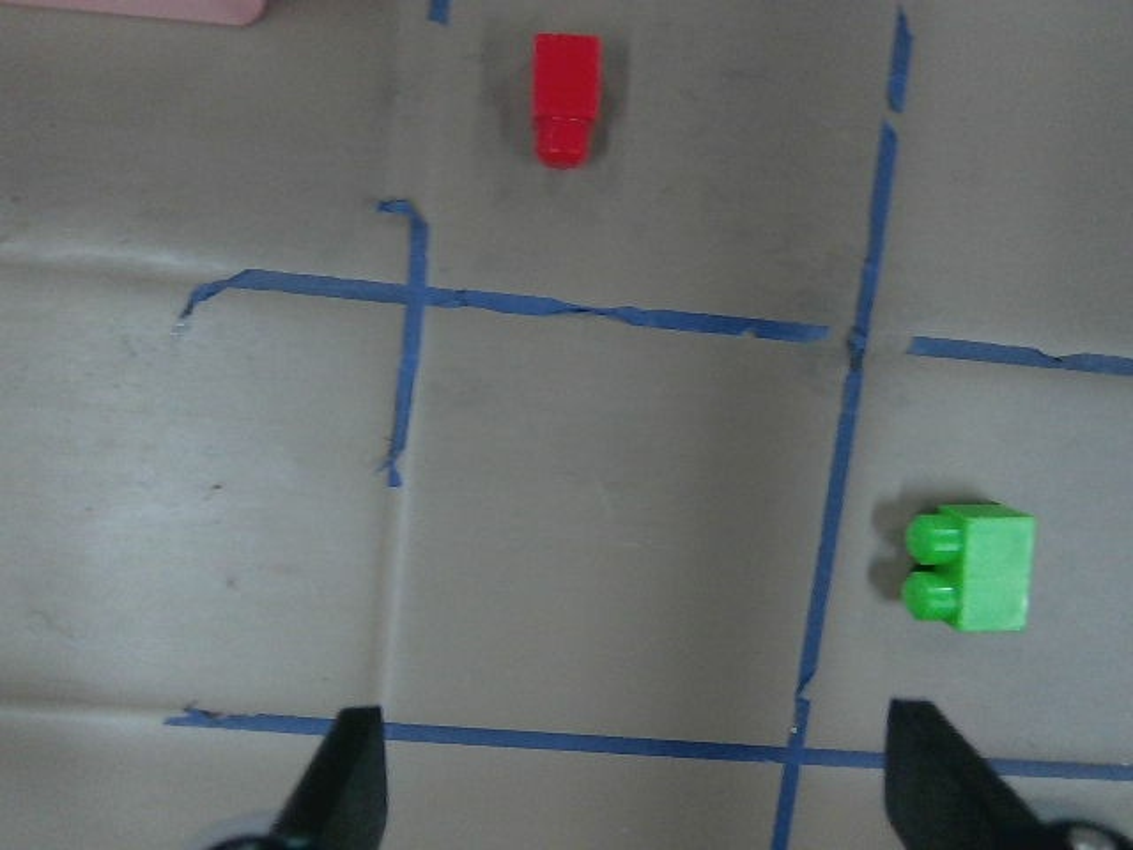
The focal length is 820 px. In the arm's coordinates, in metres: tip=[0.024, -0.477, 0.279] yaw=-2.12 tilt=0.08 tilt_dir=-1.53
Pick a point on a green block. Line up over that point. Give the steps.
Green block: at (974, 549)
Spot straight below the gripper: (560, 496)
Gap right in the image ≈ 0.214 m
Gap up in the image ≈ -0.030 m
Image right, in the arm's axes = (cos(yaw), sin(yaw)) = (cos(-2.12), sin(-2.12)) = (-0.522, -0.853)
Image up, in the arm's axes = (-sin(yaw), cos(yaw)) = (0.853, -0.522)
Move = gap right · image right + gap up · image up = 0.214 · (-0.522, -0.853) + (-0.030) · (0.853, -0.522) = (-0.137, -0.167) m
Goal = tip + move = (0.024, -0.477) + (-0.137, -0.167) = (-0.113, -0.644) m
Distance to move = √((-0.137)² + (-0.167)²) = 0.216 m
Lined up before the move (within 0.02 m)? 0.216 ≥ 0.02, so no
